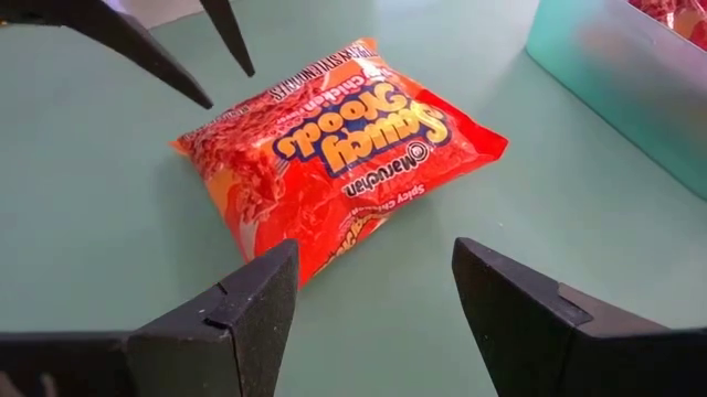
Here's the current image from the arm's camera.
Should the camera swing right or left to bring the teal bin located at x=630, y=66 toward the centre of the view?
right
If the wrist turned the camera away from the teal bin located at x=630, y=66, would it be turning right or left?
left
